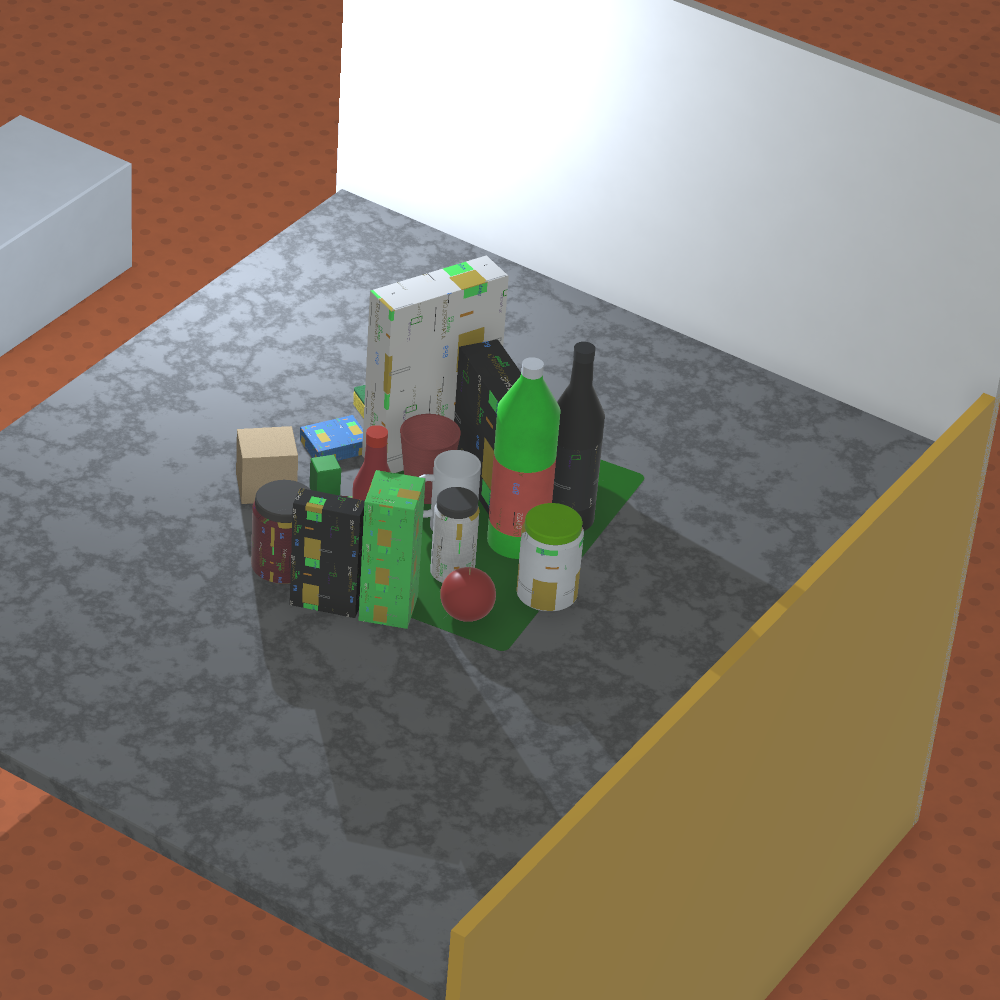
| depth to the jar @ <273, 530> | 4.56 metres |
| depth of the bottle @ <579, 439> | 4.65 metres |
| camera-to-box @ <333, 438> distance | 4.86 metres |
